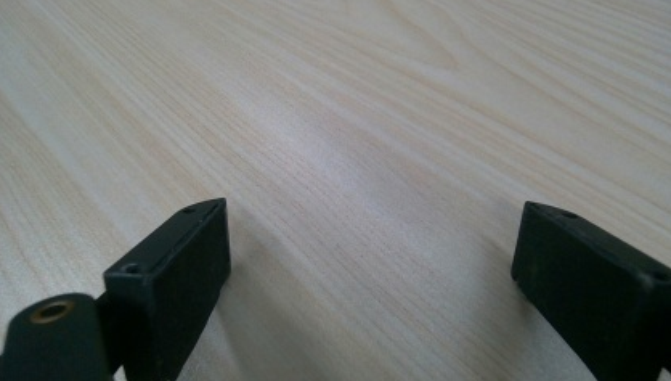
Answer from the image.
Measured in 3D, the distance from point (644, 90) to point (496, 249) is 9.7 cm.
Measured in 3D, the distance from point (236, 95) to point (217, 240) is 7.4 cm.
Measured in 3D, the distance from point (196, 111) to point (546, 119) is 13.1 cm.
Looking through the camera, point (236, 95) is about 13.5 cm away.
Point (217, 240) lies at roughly 8.0 cm from the camera.
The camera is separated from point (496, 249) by 10.5 cm.
